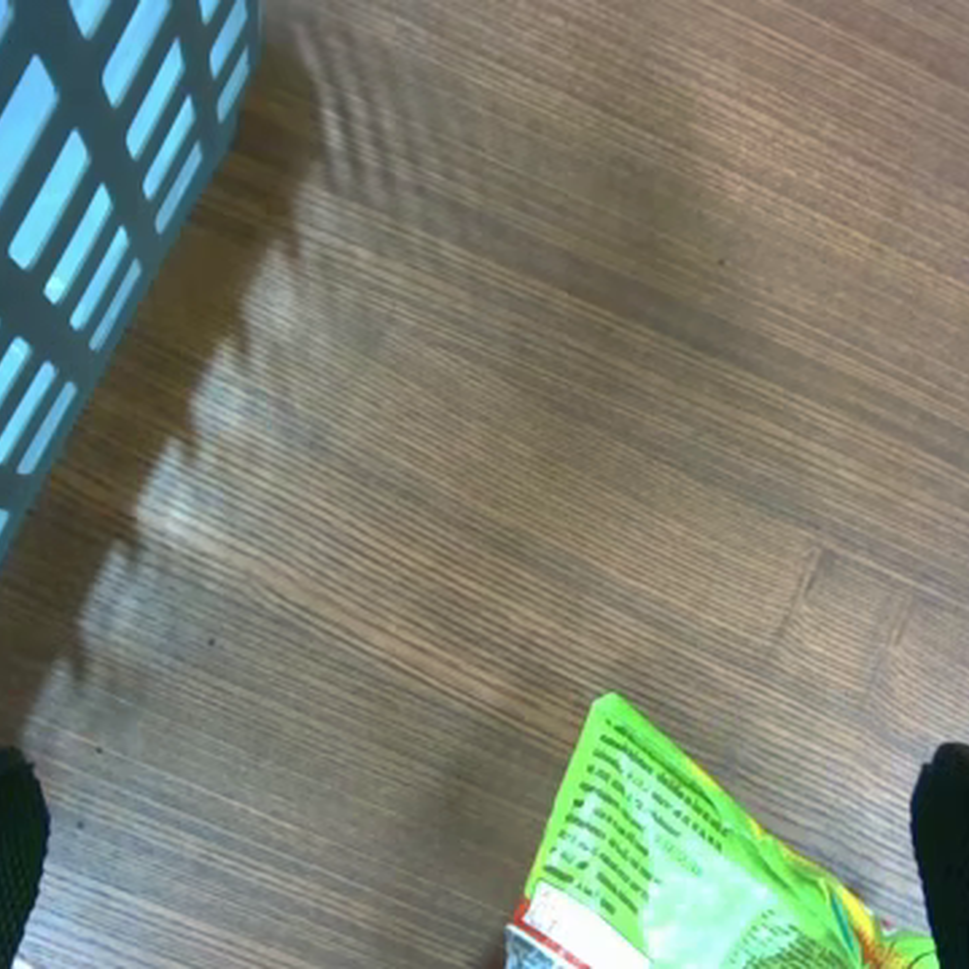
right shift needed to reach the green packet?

Yes

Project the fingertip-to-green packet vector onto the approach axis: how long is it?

0.104 m

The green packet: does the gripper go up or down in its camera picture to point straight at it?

Down

